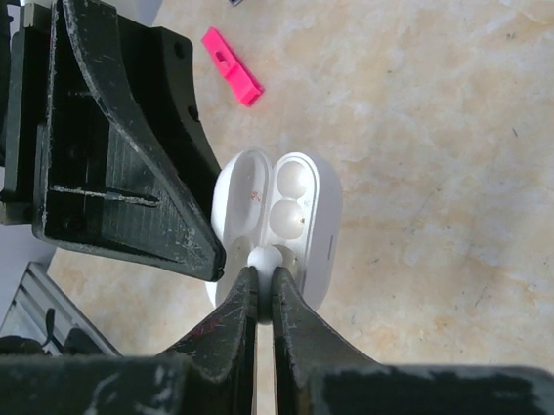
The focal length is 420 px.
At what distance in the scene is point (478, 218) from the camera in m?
0.313

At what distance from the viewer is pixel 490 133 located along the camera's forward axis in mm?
325

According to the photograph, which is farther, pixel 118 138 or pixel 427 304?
pixel 427 304

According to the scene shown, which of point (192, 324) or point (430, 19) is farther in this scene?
point (192, 324)

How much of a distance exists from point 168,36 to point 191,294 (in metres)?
0.327

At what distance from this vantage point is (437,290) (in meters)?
0.316

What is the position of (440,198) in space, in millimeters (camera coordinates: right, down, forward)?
(130, -7, 334)

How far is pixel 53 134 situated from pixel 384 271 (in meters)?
0.264

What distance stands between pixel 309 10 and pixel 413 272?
1.053 feet

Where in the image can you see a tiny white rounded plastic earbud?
(264, 261)

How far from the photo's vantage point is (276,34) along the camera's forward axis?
50.3 cm

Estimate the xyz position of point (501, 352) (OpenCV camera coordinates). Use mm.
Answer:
(152, 98, 280)

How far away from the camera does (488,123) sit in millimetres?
328

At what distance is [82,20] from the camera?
0.164 meters

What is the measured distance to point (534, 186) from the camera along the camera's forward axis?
0.297 meters

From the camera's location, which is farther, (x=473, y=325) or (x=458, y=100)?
(x=458, y=100)

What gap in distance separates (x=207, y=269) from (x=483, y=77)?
0.982 feet

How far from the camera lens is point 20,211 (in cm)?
17.3
